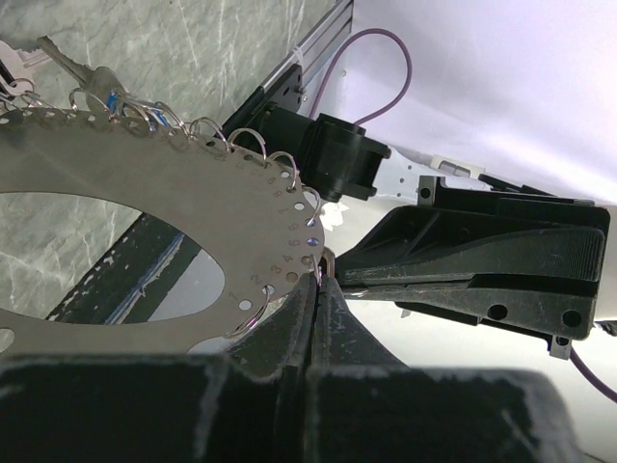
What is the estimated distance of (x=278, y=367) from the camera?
0.073m

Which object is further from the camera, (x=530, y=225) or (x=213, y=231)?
(x=530, y=225)

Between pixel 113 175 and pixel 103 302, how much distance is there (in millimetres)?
238

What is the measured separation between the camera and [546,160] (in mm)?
703

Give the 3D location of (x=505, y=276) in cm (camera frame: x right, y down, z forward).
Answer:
(9.0, 2.1, 18.4)

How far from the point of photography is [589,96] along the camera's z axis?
59.1 centimetres

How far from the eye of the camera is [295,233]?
167 mm

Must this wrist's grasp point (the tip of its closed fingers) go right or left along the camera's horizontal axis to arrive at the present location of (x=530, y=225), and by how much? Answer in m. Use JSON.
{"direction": "right", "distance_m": 0.100}

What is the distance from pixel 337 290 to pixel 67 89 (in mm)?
230

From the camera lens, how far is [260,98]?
1.601ft

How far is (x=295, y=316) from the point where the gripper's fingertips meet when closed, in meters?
0.048

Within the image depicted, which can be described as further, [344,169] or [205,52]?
[344,169]

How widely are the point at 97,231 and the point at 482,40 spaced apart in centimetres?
56.4

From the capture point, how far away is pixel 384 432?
0.030 metres

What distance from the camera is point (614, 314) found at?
0.190 m

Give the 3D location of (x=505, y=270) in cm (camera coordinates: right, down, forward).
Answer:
(8.8, 1.7, 17.9)

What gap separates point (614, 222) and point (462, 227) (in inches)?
2.68

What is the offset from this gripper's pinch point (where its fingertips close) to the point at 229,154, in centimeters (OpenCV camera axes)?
(-3.6, -4.9, 2.1)

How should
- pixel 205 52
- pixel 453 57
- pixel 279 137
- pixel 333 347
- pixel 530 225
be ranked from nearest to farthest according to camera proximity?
pixel 333 347
pixel 530 225
pixel 205 52
pixel 279 137
pixel 453 57

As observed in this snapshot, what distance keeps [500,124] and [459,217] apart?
1.853ft

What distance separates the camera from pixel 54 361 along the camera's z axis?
0.118 ft

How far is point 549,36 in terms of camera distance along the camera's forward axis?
545 millimetres

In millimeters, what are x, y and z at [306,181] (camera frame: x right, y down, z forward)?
(-2, -55, 465)

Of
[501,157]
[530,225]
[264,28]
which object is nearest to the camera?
[530,225]

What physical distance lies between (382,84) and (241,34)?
15.03 inches

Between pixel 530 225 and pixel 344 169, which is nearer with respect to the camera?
pixel 530 225

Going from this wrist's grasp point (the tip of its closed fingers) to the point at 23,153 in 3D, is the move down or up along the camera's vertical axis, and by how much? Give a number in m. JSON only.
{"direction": "up", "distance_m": 0.048}
